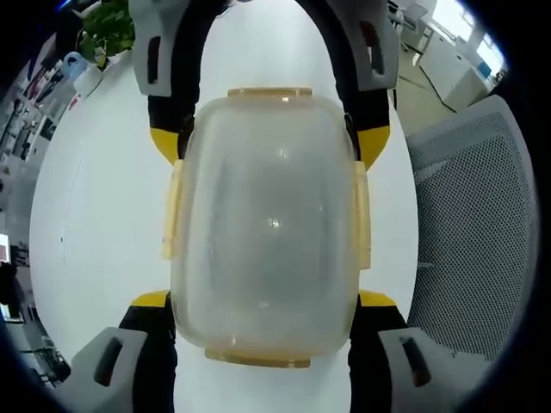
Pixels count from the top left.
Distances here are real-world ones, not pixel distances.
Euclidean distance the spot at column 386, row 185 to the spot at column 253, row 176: 14.1 cm
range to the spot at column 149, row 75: 5.9 cm
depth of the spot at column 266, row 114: 13.3 cm
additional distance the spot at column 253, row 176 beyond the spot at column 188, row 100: 4.4 cm
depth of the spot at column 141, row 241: 17.0 cm
